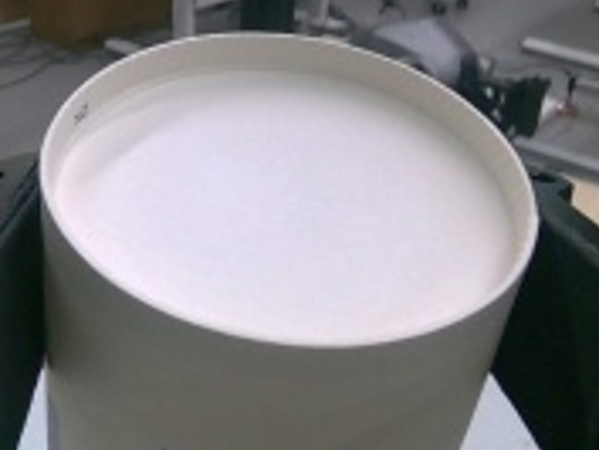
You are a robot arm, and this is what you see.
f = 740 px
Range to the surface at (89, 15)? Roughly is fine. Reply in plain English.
The estimated depth of the surface at (89, 15) from the camera is 2.4 m.
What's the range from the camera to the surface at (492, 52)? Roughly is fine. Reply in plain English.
The camera sees the surface at (492, 52) at a depth of 2.7 m.
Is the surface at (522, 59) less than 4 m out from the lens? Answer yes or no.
yes
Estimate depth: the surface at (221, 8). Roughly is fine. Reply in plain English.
As far as I can tell, the surface at (221, 8) is 2.4 m from the camera.
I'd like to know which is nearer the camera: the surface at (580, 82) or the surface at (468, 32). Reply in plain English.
Comparing the surface at (580, 82) and the surface at (468, 32), the smaller distance from the camera belongs to the surface at (580, 82).
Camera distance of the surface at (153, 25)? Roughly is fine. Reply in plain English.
As far as I can tell, the surface at (153, 25) is 2.6 m from the camera.
